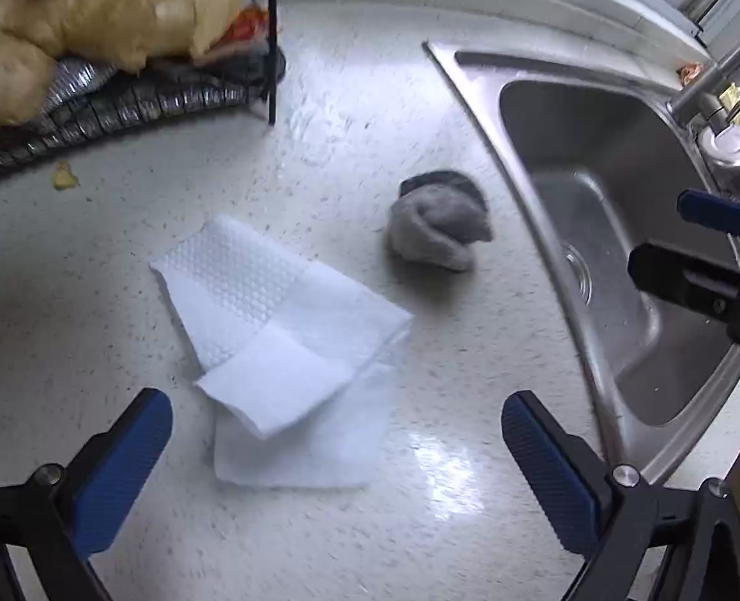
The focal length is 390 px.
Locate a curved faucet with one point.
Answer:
(737, 60)

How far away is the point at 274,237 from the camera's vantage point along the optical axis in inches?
7.38

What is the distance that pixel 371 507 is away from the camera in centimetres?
16.3

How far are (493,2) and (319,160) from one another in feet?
0.84

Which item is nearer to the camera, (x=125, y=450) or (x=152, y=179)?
(x=125, y=450)

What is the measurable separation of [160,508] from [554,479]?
0.511ft

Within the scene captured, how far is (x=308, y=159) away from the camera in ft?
0.67

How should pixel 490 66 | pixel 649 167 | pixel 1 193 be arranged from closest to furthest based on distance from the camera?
pixel 1 193
pixel 490 66
pixel 649 167

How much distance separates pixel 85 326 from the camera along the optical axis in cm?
15.0

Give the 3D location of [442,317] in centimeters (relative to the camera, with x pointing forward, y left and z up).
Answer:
(19.8, -3.7, -0.9)

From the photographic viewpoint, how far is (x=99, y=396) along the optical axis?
144 millimetres

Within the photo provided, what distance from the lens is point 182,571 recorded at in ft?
0.43

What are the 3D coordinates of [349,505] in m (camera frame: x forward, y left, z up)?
(0.161, 0.007, -0.093)

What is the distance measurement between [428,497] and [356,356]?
0.08 m

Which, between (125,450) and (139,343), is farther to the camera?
(139,343)

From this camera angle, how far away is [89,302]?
154 mm

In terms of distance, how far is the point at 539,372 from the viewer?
0.674 feet

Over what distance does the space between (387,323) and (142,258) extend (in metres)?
0.12
